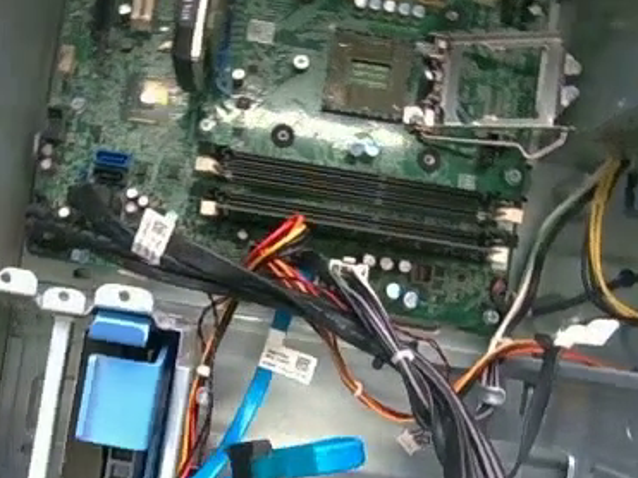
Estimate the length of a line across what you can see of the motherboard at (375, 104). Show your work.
Real span ≈ 24.9 cm
Edges: (49, 97), (558, 109)
Apparent span = √((558 − 49)² + (109 − 97)²) = 509 px
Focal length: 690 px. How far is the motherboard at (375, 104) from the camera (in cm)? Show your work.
Distance = focal length × real span / apparent span = 690 × 24.9 / 509 = 33.8 cm
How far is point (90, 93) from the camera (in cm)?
34.7
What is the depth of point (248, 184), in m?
0.341
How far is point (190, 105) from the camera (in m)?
0.347
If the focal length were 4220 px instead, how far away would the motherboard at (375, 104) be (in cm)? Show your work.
Distance = focal length × real span / apparent span = 4220 × 24.9 / 509 = 206.4 cm
